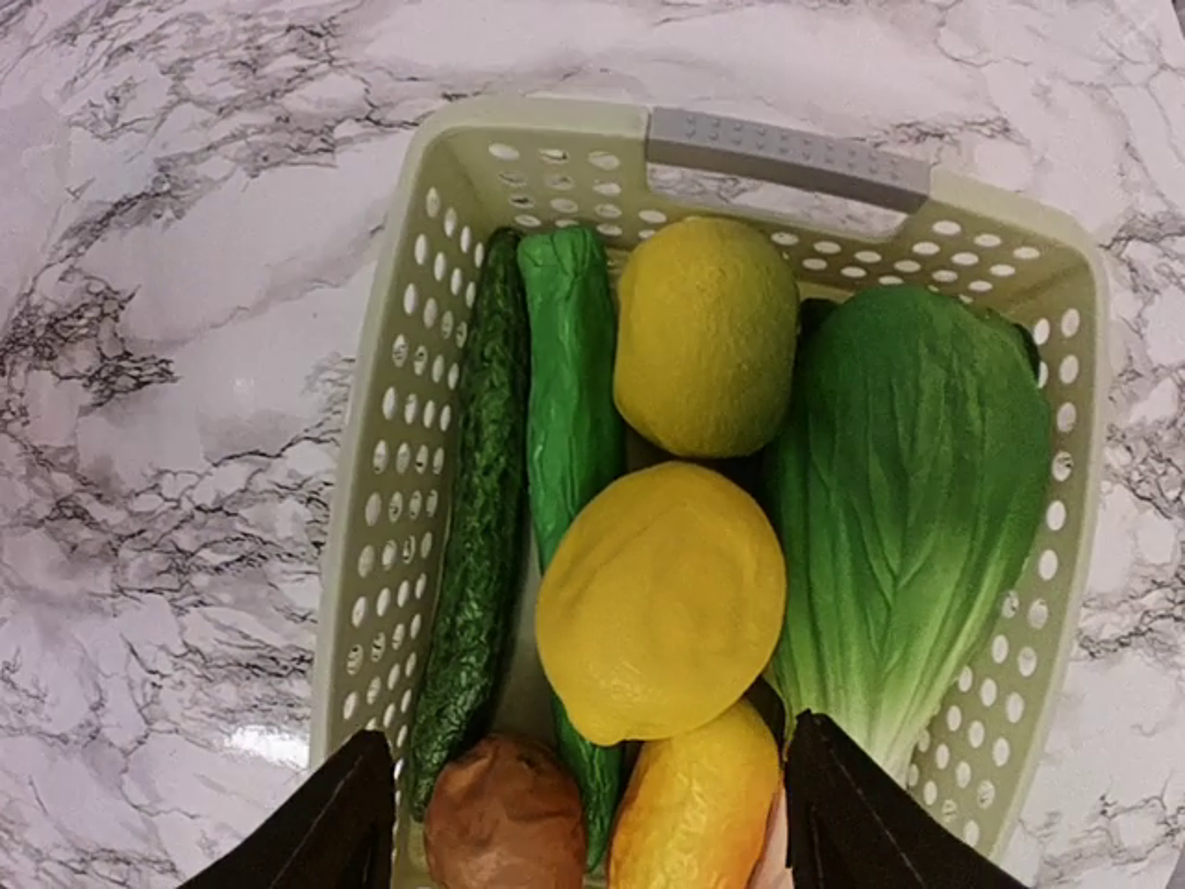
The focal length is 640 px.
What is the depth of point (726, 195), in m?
0.178
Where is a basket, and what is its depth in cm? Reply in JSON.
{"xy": [537, 165], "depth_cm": 18.0}
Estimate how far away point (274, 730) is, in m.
0.241
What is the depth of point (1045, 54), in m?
0.225
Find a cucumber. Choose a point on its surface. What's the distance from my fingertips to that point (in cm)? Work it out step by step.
Where the fingertips would meet: pixel (584, 763), depth ≈ 9.4 cm
Cucumber: pixel (484, 550), depth ≈ 20.8 cm
Forward = object depth - fingertip depth = 20.8 - 9.4 = 11.4 cm
Right of the fingertips ≈ -3.2 cm
Down from the fingertips ≈ -1.5 cm
Total distance = sqrt(forward^2 + right^2 + down^2) = sqrt(11.4^2 + (-3.2)^2 + (-1.5)^2) = 11.9 cm
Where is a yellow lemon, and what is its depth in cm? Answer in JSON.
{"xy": [660, 606], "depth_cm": 15.2}
